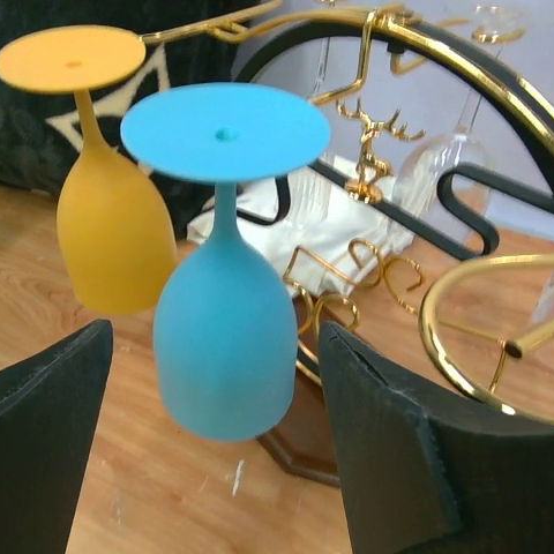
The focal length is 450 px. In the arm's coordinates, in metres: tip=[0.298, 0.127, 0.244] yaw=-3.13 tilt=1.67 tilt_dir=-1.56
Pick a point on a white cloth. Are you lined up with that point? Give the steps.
White cloth: at (350, 219)
Where the gripper would land, going straight down: (216, 541)
Error right in the picture: about 0.146 m
Error up in the picture: about 0.321 m
Picture right, in the arm's axes = (cos(yaw), sin(yaw)) = (cos(-3.13), sin(-3.13)) = (-1.000, -0.012)
Picture up, in the arm's axes = (-sin(yaw), cos(yaw)) = (0.012, -1.000)
Move = error right * picture right + error up * picture up = 0.146 * (-1.000, -0.012) + 0.321 * (0.012, -1.000) = (-0.142, -0.323) m
Goal = tip + move = (0.298, 0.127) + (-0.142, -0.323) = (0.156, -0.196) m
Distance to move = sqrt((-0.142)^2 + (-0.323)^2) = 0.353 m
Lined up (within 0.02 m)? 0.353 >= 0.02, so no
